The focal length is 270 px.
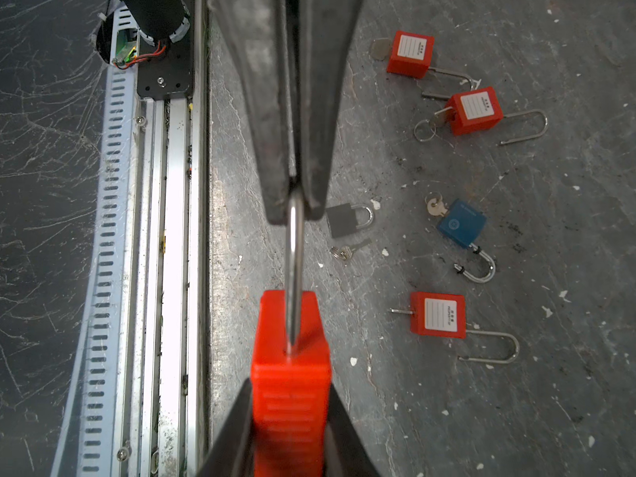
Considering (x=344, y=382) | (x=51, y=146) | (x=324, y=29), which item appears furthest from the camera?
(x=51, y=146)

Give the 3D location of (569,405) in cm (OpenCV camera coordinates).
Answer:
(23.8, 14.9, 28.7)

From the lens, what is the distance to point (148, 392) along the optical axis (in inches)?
10.43

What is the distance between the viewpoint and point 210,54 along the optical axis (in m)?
0.342

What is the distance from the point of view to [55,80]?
0.323 m

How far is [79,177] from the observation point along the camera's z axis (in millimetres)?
300

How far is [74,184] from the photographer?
29.9 centimetres

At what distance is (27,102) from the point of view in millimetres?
316

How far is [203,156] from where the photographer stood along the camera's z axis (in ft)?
1.056

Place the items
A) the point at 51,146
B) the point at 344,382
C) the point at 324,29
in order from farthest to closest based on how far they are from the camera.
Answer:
the point at 51,146 → the point at 344,382 → the point at 324,29

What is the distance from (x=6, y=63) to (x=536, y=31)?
0.697 m

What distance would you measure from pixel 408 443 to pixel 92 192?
0.433 m

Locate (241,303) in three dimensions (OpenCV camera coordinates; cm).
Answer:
(-8.5, 6.7, 28.7)

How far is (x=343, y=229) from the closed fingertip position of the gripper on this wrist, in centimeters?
21.4

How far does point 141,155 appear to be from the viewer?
310 millimetres

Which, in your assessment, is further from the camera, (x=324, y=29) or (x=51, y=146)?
(x=51, y=146)

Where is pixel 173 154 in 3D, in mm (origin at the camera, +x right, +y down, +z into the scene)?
(-180, -98, 315)

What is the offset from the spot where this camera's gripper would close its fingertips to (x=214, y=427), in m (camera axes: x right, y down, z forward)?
(-0.095, 0.132, 0.171)

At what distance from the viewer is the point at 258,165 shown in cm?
6.2

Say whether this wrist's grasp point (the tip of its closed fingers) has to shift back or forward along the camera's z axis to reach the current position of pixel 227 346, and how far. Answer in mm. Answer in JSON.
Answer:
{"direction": "forward", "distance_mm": 185}

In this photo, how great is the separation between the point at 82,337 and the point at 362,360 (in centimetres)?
30.5

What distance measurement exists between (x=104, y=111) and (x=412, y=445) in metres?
0.503

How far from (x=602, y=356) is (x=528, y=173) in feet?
0.603

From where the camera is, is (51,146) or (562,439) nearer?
(562,439)

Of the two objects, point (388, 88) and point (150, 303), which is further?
point (388, 88)

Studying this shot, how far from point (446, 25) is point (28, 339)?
61.1 cm

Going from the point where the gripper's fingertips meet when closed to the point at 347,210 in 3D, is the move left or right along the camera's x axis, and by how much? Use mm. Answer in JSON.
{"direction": "right", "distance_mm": 42}
